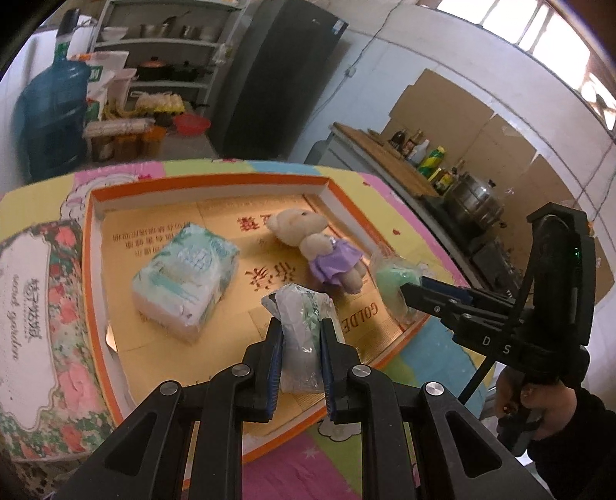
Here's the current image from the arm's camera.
Can you tell how far the tissue pack at (x=184, y=277) is from the camera? I need it in millimetres.
138
What's the camera's distance to the surface at (x=113, y=179)? I need it in millimetres.
194
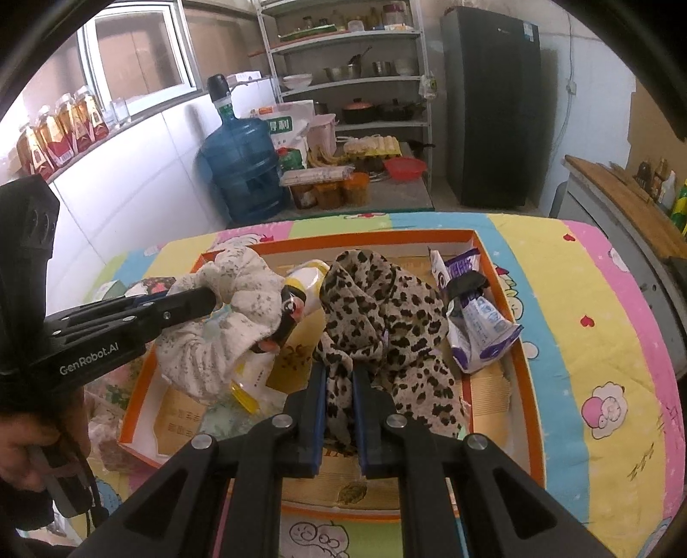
Can you tell how far the tall dark fridge at (x=492, y=107) is from the camera? I need it in millimetres.
1096
What's the camera's distance to the open shelf rack at (x=344, y=82)? I need it in millimetres.
1286
